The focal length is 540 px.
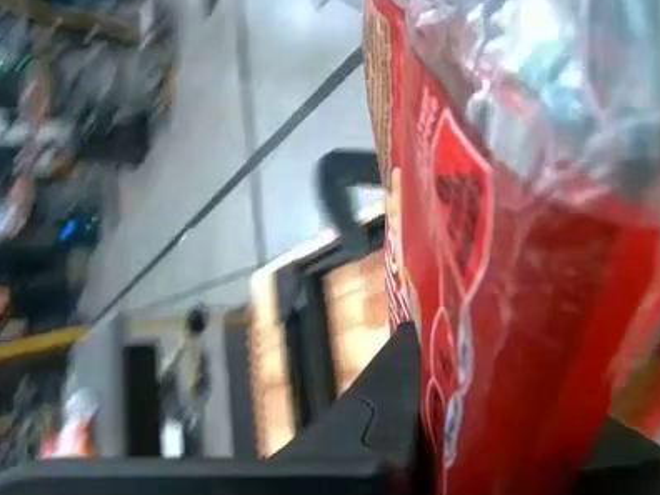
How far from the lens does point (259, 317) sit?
0.674m

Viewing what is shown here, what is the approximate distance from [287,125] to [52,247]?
3.705 m

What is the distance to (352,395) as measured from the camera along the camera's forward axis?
0.074m

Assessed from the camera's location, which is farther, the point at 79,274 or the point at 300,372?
the point at 79,274

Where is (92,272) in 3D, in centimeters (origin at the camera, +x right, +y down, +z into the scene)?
(-241.0, 25.8, 587.3)

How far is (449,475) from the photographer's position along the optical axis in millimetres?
62

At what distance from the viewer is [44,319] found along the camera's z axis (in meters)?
5.279

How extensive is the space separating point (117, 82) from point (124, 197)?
1.282 m

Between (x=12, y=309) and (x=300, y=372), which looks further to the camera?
(x=12, y=309)

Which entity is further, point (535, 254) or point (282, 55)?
point (282, 55)

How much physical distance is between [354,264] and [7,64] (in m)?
4.660

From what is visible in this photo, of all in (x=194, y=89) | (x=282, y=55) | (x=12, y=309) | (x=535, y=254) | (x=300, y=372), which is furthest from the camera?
(x=12, y=309)

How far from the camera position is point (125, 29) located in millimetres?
4267

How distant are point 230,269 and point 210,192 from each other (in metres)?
0.564

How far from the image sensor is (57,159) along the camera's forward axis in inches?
185.96

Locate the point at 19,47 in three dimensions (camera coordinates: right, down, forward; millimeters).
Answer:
(-2239, -1455, 4212)

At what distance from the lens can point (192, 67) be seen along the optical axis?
12.558 feet

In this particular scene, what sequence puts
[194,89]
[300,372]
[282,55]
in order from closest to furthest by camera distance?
[300,372]
[282,55]
[194,89]

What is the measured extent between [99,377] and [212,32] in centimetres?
312.4

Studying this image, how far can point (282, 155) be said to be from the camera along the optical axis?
2.620m

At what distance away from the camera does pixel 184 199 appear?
3899 millimetres

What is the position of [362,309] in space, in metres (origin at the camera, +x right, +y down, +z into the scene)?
(0.031, 0.056, 0.492)
